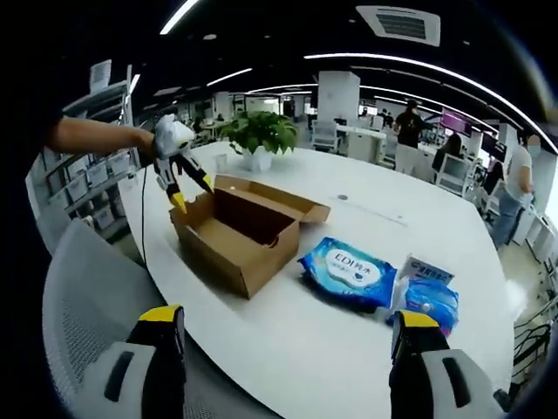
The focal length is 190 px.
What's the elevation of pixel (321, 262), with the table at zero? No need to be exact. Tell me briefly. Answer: It's 36 mm up.
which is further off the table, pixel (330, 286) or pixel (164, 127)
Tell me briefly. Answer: It's pixel (164, 127).
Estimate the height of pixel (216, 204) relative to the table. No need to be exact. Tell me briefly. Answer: It's 43 mm up.
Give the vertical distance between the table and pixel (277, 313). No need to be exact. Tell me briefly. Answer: Its height is 0 mm.
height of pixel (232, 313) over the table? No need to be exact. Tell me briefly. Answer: It's 0 mm up.
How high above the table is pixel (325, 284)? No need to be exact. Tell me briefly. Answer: Its height is 32 mm.
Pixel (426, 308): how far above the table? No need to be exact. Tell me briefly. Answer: It's 58 mm up.
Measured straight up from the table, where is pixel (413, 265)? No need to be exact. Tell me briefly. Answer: It's 47 mm up.
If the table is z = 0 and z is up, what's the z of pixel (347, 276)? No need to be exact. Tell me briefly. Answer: Its height is 38 mm.
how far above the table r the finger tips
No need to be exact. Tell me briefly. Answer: The tips are 169 mm up.
